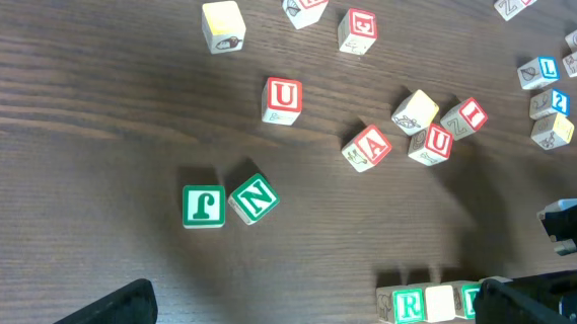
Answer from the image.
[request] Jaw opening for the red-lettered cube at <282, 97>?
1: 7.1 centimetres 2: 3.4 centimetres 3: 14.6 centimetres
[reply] 2
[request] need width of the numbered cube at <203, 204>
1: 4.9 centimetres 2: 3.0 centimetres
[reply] 2
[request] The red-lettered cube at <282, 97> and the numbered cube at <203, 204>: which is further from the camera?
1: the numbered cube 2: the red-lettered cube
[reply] 2
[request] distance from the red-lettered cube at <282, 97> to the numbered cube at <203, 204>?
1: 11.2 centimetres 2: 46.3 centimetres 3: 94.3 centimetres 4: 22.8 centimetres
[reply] 1
